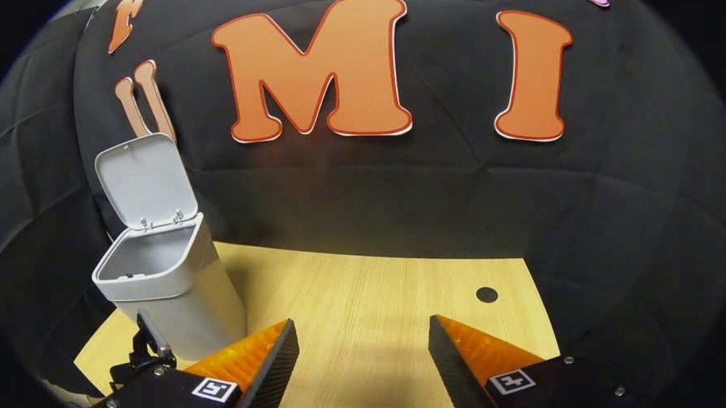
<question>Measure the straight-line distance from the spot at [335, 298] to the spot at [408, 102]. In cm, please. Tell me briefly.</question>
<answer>Close to 55.8 cm.</answer>
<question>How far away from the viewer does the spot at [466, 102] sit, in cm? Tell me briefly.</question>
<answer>It's 46.0 cm away.</answer>
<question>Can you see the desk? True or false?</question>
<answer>true</answer>
